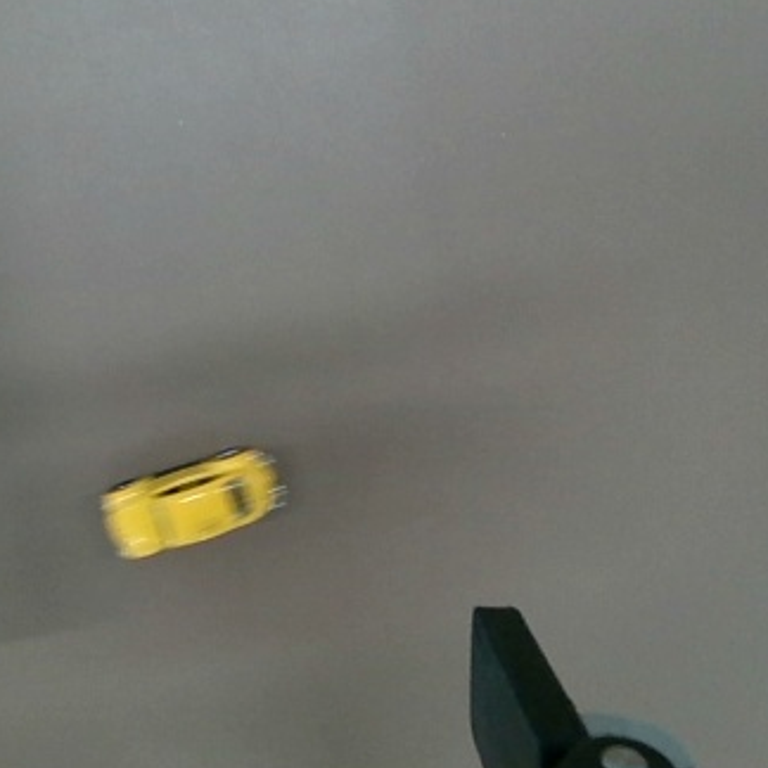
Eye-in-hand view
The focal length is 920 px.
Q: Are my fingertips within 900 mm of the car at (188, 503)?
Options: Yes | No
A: Yes
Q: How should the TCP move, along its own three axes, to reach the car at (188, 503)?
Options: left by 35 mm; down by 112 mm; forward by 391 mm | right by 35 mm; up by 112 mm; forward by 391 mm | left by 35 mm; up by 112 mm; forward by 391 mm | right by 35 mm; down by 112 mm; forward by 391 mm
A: left by 35 mm; down by 112 mm; forward by 391 mm
